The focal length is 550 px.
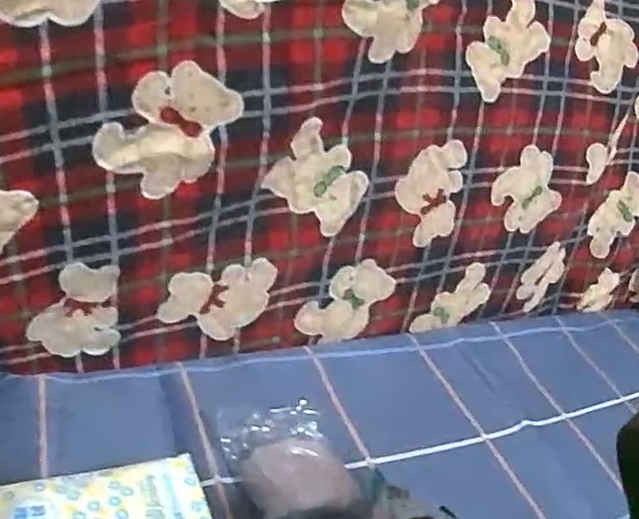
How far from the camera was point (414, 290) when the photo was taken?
0.417m

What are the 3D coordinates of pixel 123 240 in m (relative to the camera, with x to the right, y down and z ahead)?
(-0.105, -0.012, 0.282)

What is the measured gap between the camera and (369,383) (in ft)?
1.186

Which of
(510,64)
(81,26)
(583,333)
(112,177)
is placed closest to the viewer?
(81,26)

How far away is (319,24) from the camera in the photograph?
10.70 inches

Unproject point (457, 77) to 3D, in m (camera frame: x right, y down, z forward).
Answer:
(0.096, -0.121, 0.340)

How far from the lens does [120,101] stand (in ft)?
0.792

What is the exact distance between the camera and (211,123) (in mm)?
272

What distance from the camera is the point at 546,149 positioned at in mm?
402

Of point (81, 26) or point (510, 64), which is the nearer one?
point (81, 26)

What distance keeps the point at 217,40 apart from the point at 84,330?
0.617ft

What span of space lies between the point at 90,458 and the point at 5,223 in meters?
0.132

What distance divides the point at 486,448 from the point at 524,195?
0.198 meters

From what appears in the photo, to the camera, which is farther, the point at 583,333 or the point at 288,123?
the point at 583,333

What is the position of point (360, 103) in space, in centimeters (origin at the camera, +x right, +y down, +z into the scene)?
(2.8, -9.2, 31.6)

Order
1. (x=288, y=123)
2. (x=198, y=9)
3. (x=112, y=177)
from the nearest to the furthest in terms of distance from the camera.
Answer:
(x=198, y=9)
(x=112, y=177)
(x=288, y=123)

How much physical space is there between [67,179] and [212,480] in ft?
0.562

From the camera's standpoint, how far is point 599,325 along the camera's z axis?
0.518 metres

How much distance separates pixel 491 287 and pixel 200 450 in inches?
11.36

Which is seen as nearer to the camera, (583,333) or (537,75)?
(537,75)

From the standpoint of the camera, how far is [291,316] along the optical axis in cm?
37.8

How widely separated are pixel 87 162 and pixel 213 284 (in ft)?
0.382

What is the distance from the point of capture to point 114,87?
0.775ft
